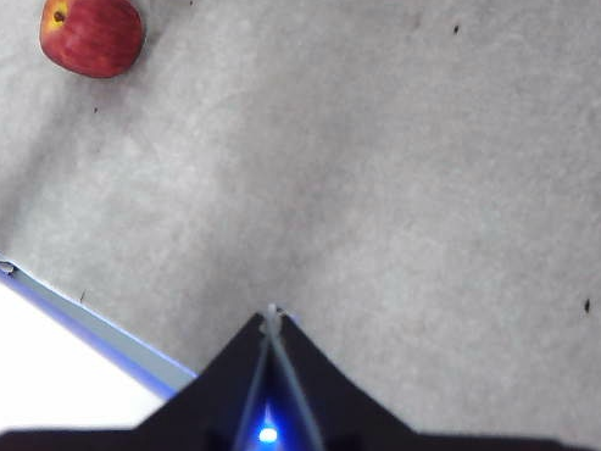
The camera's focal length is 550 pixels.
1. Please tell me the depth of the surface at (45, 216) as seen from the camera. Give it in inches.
18.5 in
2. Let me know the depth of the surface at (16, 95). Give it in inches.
20.6 in
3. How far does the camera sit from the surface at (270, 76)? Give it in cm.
37.6 cm
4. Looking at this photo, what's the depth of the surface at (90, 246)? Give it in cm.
43.6 cm
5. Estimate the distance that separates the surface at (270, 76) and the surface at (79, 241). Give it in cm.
20.8 cm
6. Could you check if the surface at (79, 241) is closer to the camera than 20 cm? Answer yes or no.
no
